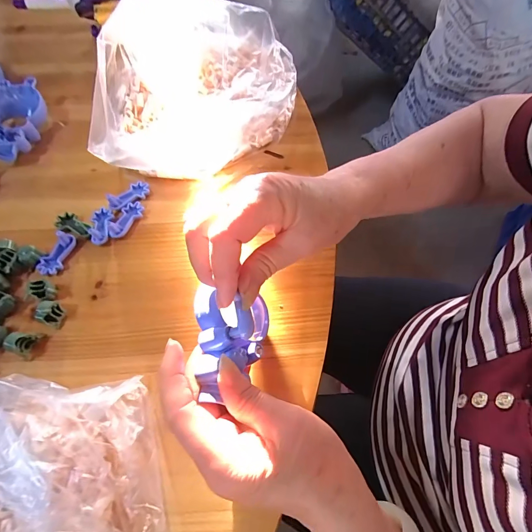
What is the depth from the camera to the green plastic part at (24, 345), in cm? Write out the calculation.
Edges: (2, 343), (42, 343)
Physical size across the line of sight ≈ 3.1 cm
Size in the image = 42 - 2 = 40 px
Focal length ≈ 320 px
Distance from the camera = focal length · physical size / size in the image = 320 · 3.1 / 40 = 24.8 cm
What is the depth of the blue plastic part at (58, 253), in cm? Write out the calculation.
Edges: (69, 233), (44, 275)
Physical size across the line of sight ≈ 4.3 cm
Size in the image = √((69 - 44)² + (275 - 233)²) = 49 px
Distance from the camera = focal length · physical size / size in the image = 320 · 4.3 / 49 = 28.1 cm
